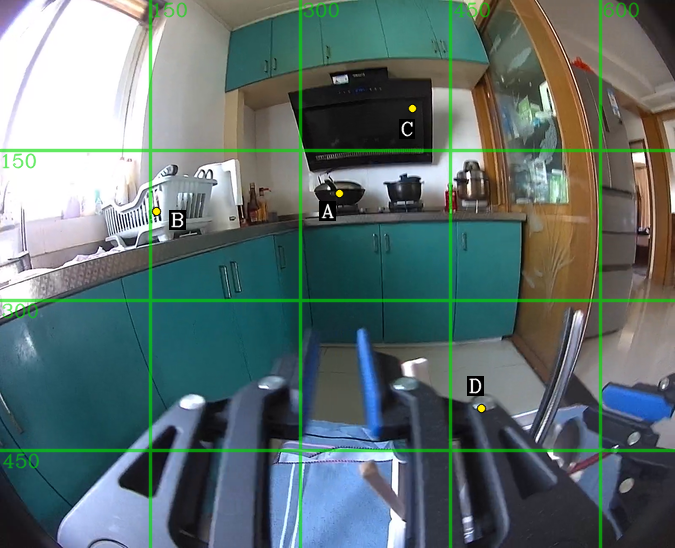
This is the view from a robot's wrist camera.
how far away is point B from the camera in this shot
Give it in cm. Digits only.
57.2
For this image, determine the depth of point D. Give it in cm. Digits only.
6.9
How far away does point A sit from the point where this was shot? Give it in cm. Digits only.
148.9
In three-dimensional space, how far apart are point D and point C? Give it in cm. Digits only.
174.1
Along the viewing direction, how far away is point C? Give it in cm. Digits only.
138.1
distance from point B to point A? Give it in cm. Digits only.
108.4
